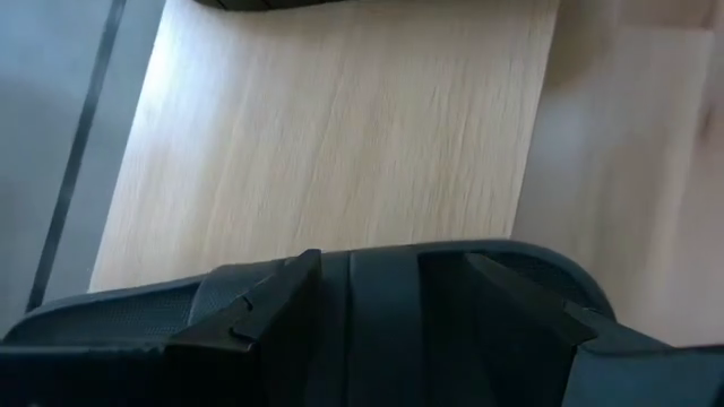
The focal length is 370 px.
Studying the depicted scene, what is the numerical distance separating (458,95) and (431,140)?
2.2 cm

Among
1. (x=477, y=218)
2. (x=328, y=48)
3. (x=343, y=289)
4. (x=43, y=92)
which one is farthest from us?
(x=43, y=92)

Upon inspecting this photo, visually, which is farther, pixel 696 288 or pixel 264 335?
pixel 696 288

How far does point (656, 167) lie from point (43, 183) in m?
2.049

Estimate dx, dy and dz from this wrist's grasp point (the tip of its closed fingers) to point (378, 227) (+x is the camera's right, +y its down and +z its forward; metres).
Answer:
(-0.004, -0.010, 0.052)

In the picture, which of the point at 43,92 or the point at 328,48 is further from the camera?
the point at 43,92

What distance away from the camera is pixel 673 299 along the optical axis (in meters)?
0.159

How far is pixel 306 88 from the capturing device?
0.175 meters

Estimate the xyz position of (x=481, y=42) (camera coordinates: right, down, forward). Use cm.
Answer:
(4.9, -6.9, 15.3)

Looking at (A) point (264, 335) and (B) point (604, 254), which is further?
(B) point (604, 254)

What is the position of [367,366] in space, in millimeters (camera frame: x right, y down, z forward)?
(1, 45, 103)

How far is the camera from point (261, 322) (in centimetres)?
6.5

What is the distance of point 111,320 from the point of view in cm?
12.8

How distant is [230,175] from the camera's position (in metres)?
0.183

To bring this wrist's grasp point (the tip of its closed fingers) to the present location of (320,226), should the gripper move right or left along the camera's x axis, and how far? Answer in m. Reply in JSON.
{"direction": "left", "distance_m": 0.030}

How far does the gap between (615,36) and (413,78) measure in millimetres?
102

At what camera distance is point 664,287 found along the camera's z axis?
0.161 meters

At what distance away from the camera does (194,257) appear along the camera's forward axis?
0.186 meters

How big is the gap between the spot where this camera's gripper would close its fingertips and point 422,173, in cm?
6.0

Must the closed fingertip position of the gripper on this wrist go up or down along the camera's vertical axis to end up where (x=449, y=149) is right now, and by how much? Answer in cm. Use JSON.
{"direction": "up", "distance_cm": 4.3}

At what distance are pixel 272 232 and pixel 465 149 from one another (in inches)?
3.80

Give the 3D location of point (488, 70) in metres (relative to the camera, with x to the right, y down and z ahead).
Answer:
(0.052, -0.057, 0.152)

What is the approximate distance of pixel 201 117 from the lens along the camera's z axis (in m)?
0.188

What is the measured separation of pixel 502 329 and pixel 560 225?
11.5 cm

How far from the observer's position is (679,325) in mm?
158

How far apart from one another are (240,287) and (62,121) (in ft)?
6.393

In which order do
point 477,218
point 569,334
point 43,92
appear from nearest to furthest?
point 569,334 → point 477,218 → point 43,92
